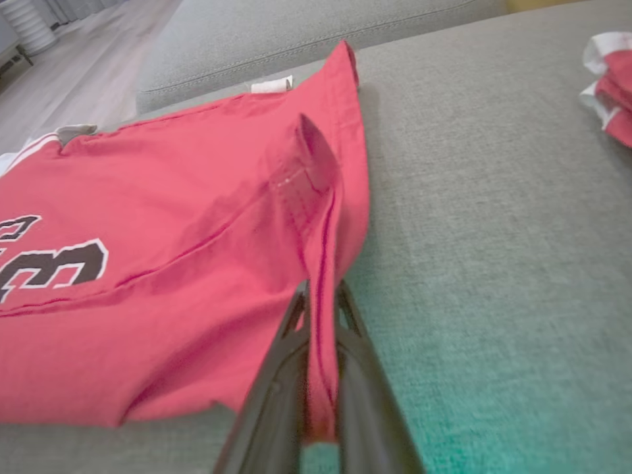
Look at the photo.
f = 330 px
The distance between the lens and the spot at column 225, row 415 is 0.112 m.
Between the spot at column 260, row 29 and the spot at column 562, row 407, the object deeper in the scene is the spot at column 260, row 29.
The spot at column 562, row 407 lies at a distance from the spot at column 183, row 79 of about 0.531 m.
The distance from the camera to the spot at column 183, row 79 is 0.468 m.
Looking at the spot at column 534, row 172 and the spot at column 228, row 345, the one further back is the spot at column 534, row 172.
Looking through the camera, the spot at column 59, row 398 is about 0.113 m away.
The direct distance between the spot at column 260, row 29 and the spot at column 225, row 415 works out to 0.497 m.
